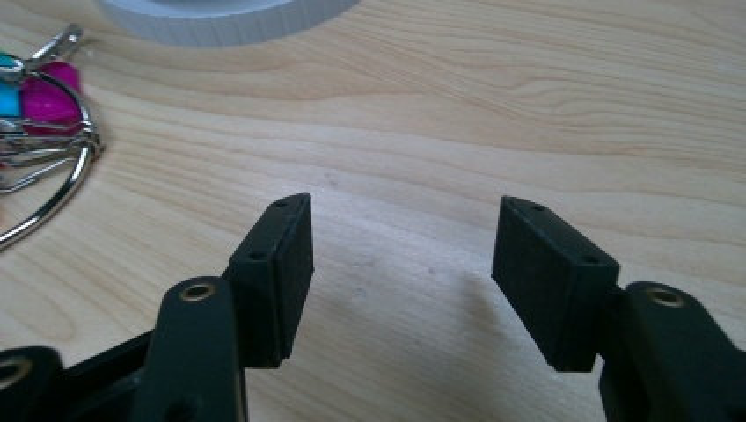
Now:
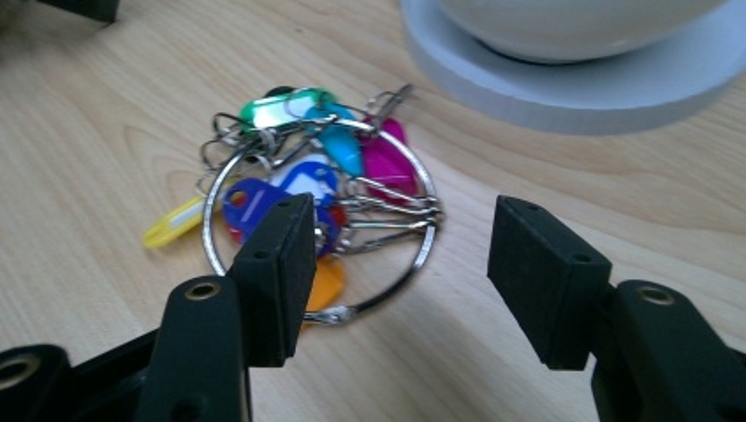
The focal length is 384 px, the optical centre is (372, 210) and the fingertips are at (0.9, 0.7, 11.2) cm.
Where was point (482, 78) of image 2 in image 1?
[142, 5]
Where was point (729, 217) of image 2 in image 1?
[360, 82]
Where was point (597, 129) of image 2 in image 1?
[258, 34]
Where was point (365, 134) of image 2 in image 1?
[17, 77]
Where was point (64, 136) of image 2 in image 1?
out of view
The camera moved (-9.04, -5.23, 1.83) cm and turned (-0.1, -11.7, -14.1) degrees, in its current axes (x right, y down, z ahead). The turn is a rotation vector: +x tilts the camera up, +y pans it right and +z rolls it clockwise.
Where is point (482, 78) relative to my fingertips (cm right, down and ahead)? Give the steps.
Match in image 1: (142, 5)
Lens distortion: small
Without the rotation = (142, 5) rotated by (0.1, 11.7, 14.1) degrees = (288, -16)
Parallax in x = 288 - 482 = -194 px
Pixels from centre = 288 - 372 = -84 px
Depth = (focal length × move right - pixels from centre × move ahead) / parallax = (384 × (-9.04) - (-84) × 1.83) / (-194) = (-3471.36 - (-153.72)) / (-194) = -3317.64 / (-194) = 17.1 cm
Right of the camera = (x - centre x) × depth / focal length = (482 - 372) × 17.1 / 384 = 4.9 cm
Down from the camera = (y - centre y) × depth / focal length = (78 - 210) × 17.1 / 384 = -5.9 cm
Offset = (right, down, depth) - fingertips = (4.9, -5.9, 17.1) - (0.9, 0.7, 11.2) = (4.0, -6.6, 5.9) cm
Would closing now pinch that exact spot? no
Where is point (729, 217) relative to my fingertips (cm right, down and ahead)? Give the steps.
Match in image 1: (360, 82)
Lens distortion: small
Without the rotation = (360, 82) rotated by (0.1, 11.7, 14.1) degrees = (471, 89)
Parallax in x = 471 - 729 = -258 px
Pixels from centre = 471 - 372 = 99 px
Depth = (focal length × move right - pixels from centre × move ahead) / parallax = (384 × (-9.04) - 99 × 1.83) / (-258) = (-3471.36 - 181.17) / (-258) = -3652.53 / (-258) = 14.2 cm
Right of the camera = (x - centre x) × depth / focal length = (729 - 372) × 14.2 / 384 = 13.2 cm
Down from the camera = (y - centre y) × depth / focal length = (217 - 210) × 14.2 / 384 = 0.3 cm
Offset = (right, down, depth) - fingertips = (13.2, 0.3, 14.2) - (0.9, 0.7, 11.2) = (12.3, -0.4, 3.0) cm
Would closing now pinch that exact spot? no
